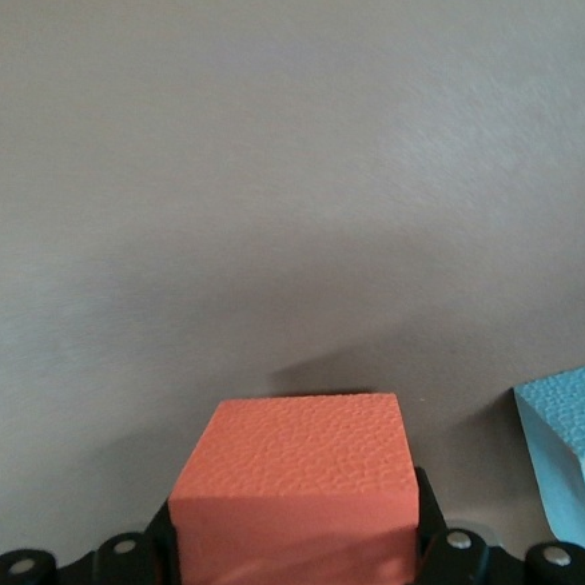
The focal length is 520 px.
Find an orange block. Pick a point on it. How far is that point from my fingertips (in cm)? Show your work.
Where the fingertips would meet: pixel (305, 488), depth ≈ 16.4 cm
Orange block: pixel (297, 505), depth ≈ 12.4 cm
Forward = object depth − fingertip depth = 12.4 − 16.4 = -4.0 cm
Right of the fingertips ≈ 0.1 cm
Down from the fingertips ≈ -1.0 cm
Total distance = √(forward² + right² + down²) = √((-4.0)² + 0.1² + (-1.0)²) = 4.1 cm
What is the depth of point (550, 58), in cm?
17.3
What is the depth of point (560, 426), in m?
0.16
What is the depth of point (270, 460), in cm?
14.1
